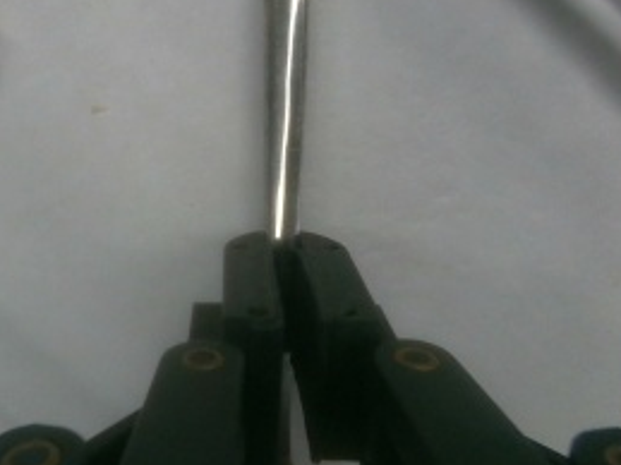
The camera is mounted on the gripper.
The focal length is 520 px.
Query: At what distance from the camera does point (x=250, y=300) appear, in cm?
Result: ~7.5cm.
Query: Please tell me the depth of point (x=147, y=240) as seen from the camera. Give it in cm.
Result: ~10.9cm.
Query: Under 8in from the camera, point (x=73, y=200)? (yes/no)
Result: Yes.
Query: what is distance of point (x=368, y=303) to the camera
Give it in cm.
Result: ~7.5cm.
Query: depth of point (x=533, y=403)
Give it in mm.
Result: ~123mm.
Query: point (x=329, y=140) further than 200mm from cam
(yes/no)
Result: No.
